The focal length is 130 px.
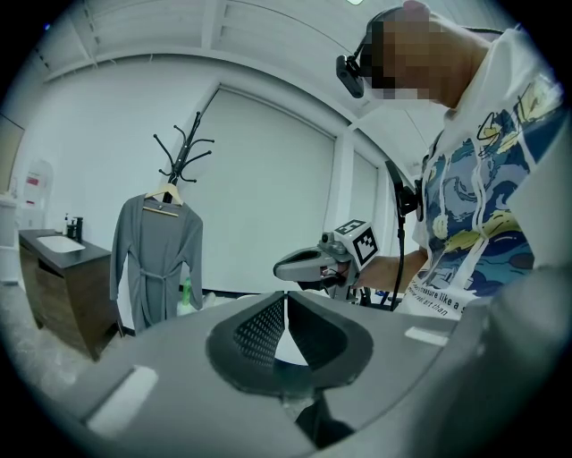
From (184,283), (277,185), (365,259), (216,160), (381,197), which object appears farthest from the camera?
(381,197)

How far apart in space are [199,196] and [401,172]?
316.1 cm

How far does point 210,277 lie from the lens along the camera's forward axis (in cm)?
102.7

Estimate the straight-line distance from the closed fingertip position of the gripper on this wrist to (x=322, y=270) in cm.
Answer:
11.8

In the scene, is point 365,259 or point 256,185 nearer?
point 365,259

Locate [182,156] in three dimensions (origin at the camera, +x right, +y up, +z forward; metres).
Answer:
(-0.588, 0.404, 0.602)

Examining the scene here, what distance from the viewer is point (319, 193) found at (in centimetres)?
146.6

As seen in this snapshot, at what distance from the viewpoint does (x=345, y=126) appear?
1.447m

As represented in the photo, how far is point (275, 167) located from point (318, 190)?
0.539 m

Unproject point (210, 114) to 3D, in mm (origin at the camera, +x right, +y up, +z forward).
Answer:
(-726, 1076, 967)

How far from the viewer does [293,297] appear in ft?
0.311

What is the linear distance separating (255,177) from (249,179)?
0.174 ft

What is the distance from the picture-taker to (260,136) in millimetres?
1173

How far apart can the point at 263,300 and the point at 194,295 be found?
2.620 feet

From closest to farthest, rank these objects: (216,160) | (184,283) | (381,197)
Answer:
1. (184,283)
2. (216,160)
3. (381,197)

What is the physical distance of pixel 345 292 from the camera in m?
0.234

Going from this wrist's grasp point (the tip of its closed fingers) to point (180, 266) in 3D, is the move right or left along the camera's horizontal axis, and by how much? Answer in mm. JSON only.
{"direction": "left", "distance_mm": 558}

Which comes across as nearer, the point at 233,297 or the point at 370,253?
the point at 370,253

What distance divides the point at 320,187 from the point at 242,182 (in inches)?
33.30

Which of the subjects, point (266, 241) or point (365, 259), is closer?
point (365, 259)

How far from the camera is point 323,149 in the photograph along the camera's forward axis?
1501 mm

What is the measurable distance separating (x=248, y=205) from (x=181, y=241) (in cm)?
66.2

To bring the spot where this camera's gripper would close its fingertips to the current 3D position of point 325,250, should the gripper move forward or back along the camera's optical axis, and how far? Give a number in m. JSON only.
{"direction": "forward", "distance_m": 0.147}

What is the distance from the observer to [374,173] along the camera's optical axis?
1938 millimetres

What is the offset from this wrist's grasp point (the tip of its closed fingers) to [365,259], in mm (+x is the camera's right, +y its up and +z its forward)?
(131, -4, 103)

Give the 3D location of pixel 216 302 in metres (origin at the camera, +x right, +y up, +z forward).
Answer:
(-0.597, -0.648, 0.994)

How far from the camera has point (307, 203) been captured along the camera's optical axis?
4.586 ft
